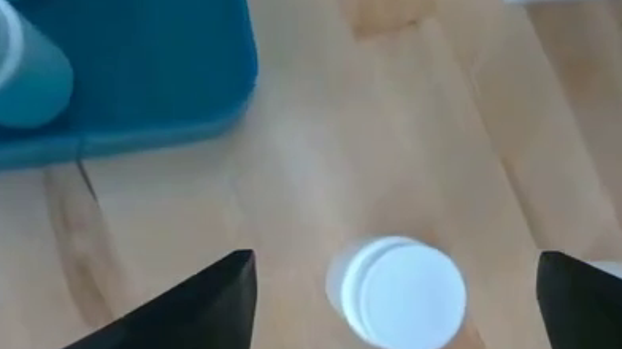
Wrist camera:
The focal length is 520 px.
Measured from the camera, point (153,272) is 22.4 centimeters away.
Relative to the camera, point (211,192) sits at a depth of 23.0 centimeters.
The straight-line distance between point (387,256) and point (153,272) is 11.1 centimeters.
